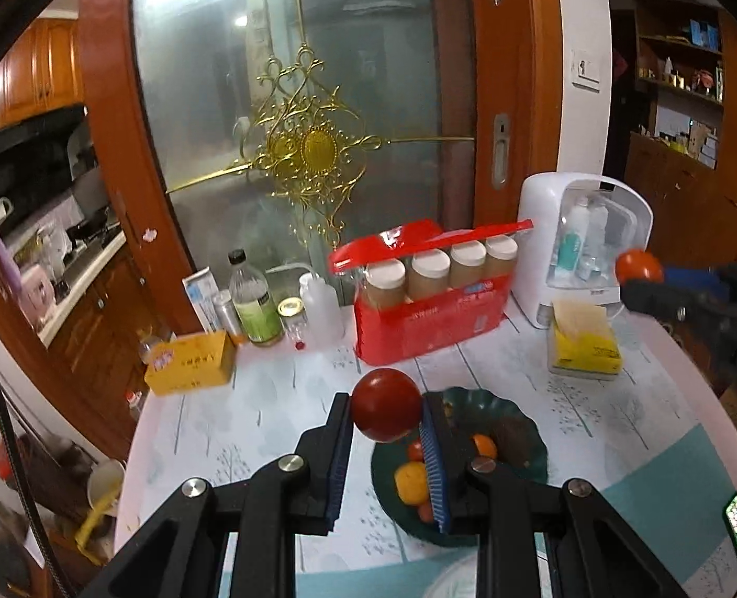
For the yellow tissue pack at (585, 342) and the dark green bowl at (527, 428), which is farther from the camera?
Probably the yellow tissue pack.
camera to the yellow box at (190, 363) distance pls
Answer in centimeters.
That's 53.1 centimeters.
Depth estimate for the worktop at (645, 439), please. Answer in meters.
0.343 meters from the camera.
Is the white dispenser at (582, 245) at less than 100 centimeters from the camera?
yes
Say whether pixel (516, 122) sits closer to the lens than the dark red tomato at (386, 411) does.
no
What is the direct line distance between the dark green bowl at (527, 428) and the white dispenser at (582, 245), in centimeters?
Close to 39.3 centimeters.
